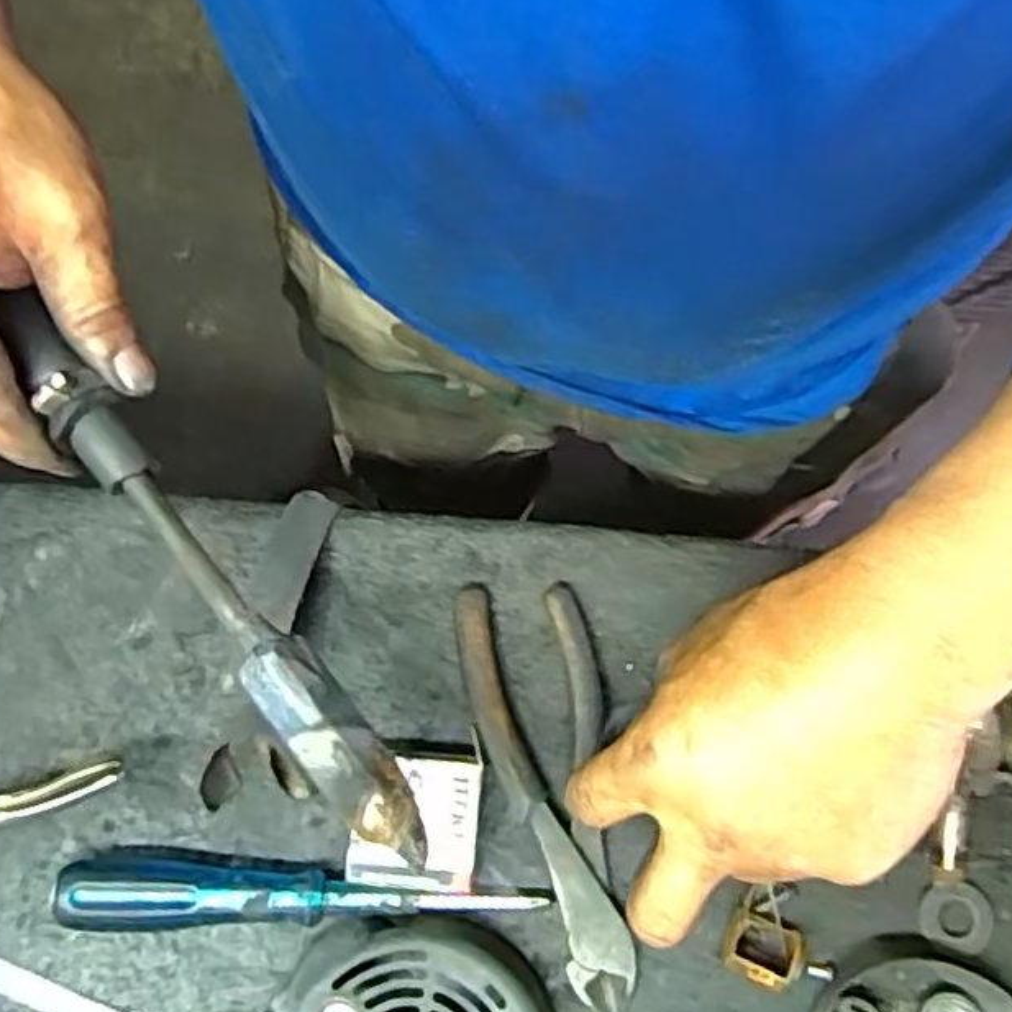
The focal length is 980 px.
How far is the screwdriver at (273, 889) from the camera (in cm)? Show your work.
Opposite edges: (51, 893), (547, 893)
Actual size parallel to the image plane ≈ 20.0 cm
Apparent size = 547 - 51 = 496 px
Distance = focal length × actual size / apparent size = 980 × 20.0 / 496 = 39.5 cm
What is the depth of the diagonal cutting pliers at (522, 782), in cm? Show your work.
Opposite edges: (461, 589), (620, 1011)
Actual size parallel to the image plane ≈ 18.8 cm
Apparent size = √((620 - 461)² + (1011 - 589)²) = 451 px
Distance = focal length × actual size / apparent size = 980 × 18.8 / 451 = 40.9 cm
